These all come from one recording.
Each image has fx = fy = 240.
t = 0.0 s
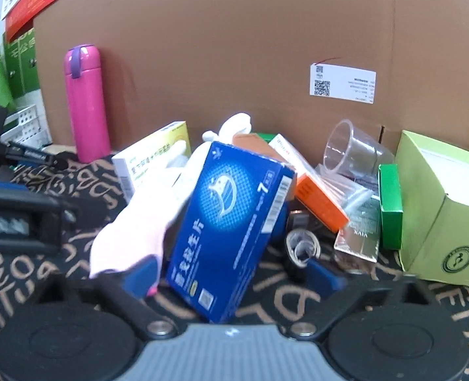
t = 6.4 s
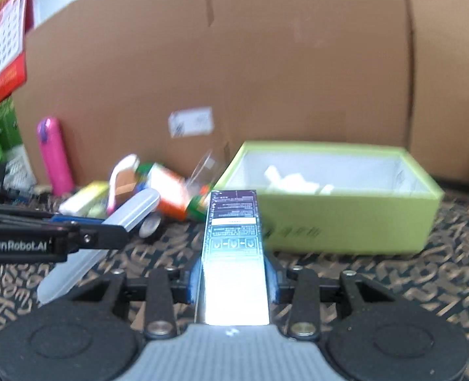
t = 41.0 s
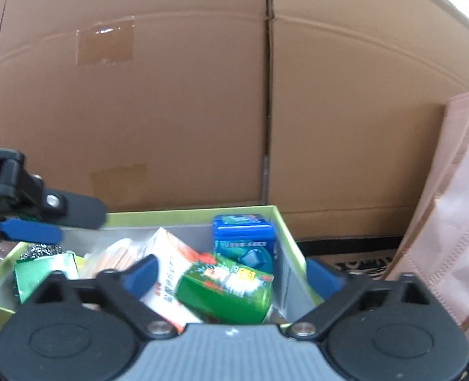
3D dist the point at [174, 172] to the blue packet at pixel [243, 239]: 109mm
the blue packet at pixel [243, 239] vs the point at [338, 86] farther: the point at [338, 86]
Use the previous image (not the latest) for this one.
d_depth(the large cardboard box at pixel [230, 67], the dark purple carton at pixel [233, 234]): 228mm
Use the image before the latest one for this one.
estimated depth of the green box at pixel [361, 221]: 253mm
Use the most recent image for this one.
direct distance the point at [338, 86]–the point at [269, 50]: 86mm
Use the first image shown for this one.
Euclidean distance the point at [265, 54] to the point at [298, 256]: 229mm
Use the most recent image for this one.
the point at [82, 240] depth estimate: 244mm
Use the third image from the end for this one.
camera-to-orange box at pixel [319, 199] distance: 186mm
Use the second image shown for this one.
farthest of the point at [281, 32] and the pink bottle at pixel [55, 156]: the pink bottle at pixel [55, 156]
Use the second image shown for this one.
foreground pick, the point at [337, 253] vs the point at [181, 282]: the point at [181, 282]
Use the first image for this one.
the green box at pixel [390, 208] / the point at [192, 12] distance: 314mm
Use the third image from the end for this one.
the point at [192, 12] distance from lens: 251mm
